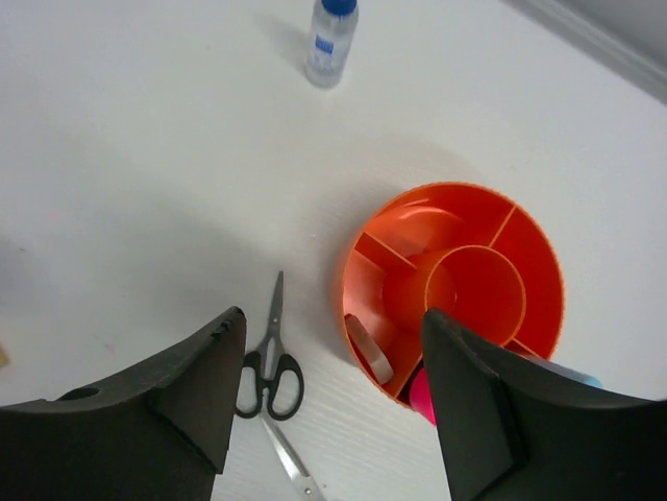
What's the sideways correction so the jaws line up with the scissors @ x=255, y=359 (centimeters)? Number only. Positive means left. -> 6.3
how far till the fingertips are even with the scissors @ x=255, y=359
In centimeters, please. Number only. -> 7.2
